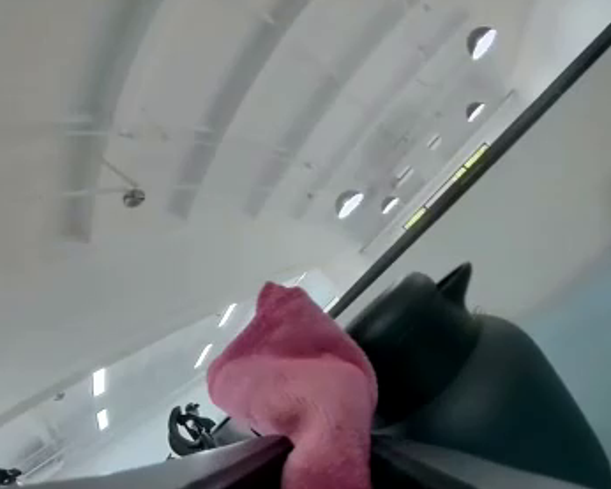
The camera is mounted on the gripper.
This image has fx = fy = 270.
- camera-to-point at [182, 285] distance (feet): 10.4
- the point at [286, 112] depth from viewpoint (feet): 12.9
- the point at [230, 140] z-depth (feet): 11.8
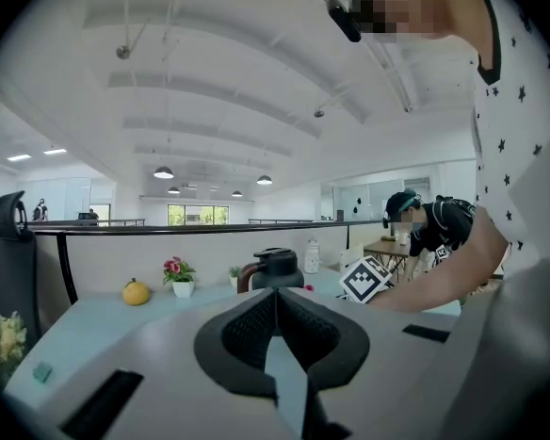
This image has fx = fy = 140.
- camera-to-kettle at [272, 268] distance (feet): 1.1
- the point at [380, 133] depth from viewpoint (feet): 9.1
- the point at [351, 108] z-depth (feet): 8.3
